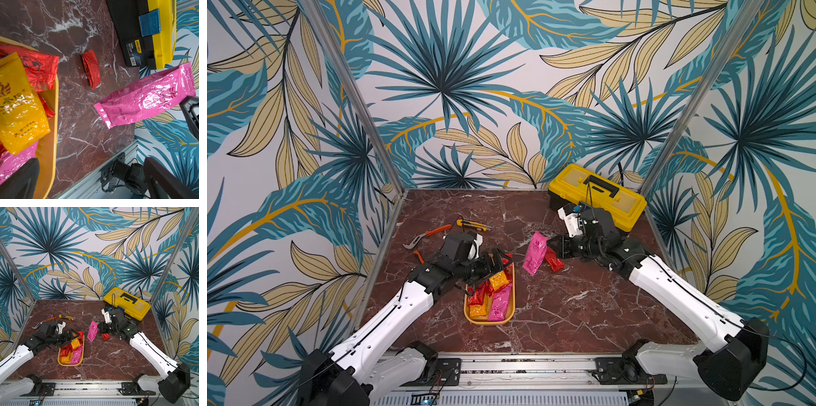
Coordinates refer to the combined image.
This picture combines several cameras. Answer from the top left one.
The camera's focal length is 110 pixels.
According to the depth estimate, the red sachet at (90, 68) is 31.5 cm from the camera.
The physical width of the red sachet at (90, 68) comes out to 4.6 cm.
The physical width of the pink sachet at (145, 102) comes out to 5.5 cm.
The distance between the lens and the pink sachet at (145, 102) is 15.9 cm.
